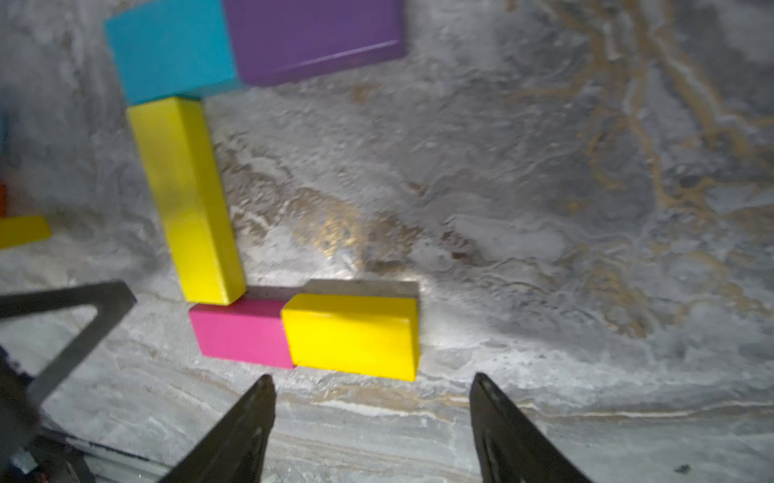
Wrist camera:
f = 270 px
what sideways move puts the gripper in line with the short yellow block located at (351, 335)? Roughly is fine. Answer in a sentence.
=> Measured left/right from the fingertips, the short yellow block located at (351, 335) sits 11 mm left.
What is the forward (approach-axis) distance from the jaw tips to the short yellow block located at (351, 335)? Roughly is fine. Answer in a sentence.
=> Depth-wise, along the approach, the short yellow block located at (351, 335) lies in front of the fingers by 25 mm.
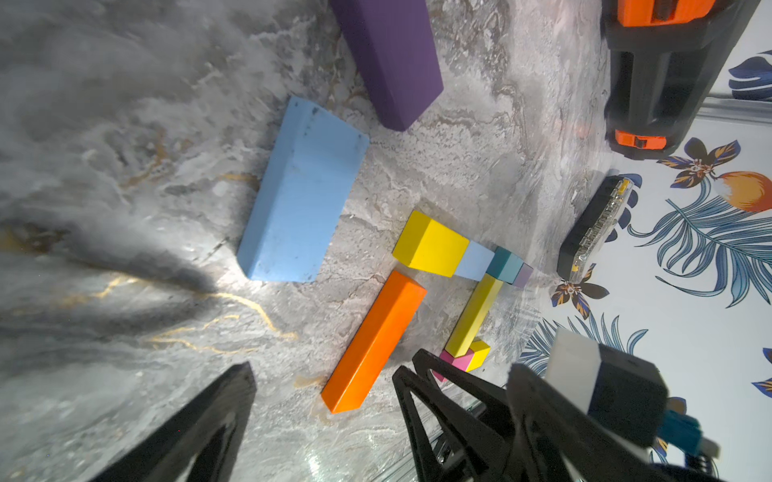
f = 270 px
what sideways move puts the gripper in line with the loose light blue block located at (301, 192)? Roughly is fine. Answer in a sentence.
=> Measured left/right from the fingertips, the loose light blue block located at (301, 192) sits 27 mm left.
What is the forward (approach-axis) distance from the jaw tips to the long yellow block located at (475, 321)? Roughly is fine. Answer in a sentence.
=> Depth-wise, along the approach, the long yellow block located at (475, 321) lies in front of the fingers by 147 mm.
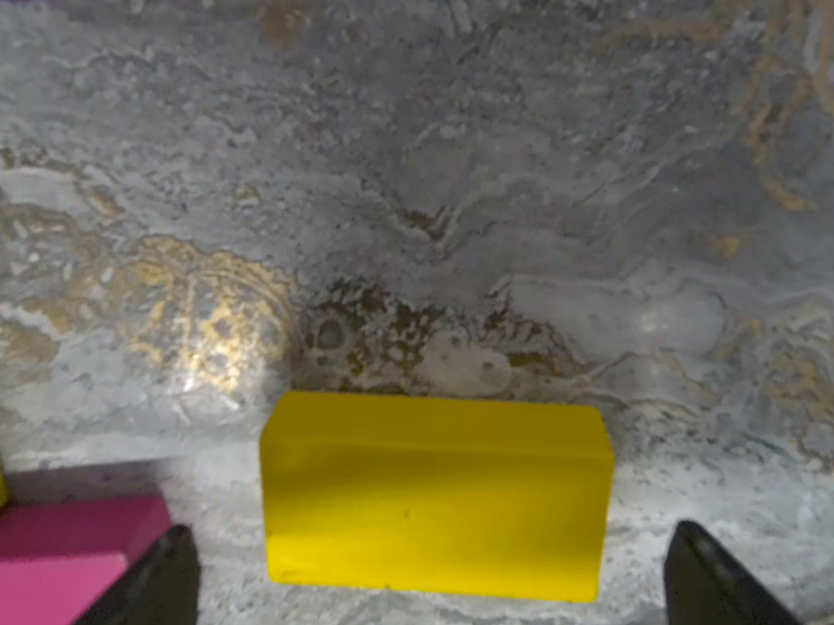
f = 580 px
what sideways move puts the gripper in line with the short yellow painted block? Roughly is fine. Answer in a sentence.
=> Measured left/right from the fingertips, the short yellow painted block sits 2 mm left.
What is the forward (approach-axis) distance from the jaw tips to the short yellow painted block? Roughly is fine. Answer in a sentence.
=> Depth-wise, along the approach, the short yellow painted block lies in front of the fingers by 8 mm.
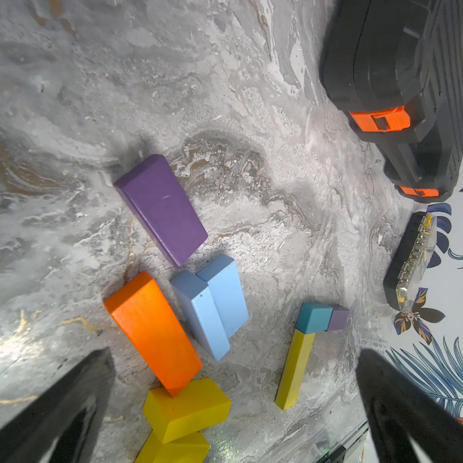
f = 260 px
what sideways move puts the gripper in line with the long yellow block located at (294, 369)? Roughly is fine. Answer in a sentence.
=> Measured left/right from the fingertips, the long yellow block located at (294, 369) sits 71 mm right.
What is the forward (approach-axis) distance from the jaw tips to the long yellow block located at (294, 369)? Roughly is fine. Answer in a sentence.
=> Depth-wise, along the approach, the long yellow block located at (294, 369) lies in front of the fingers by 135 mm.
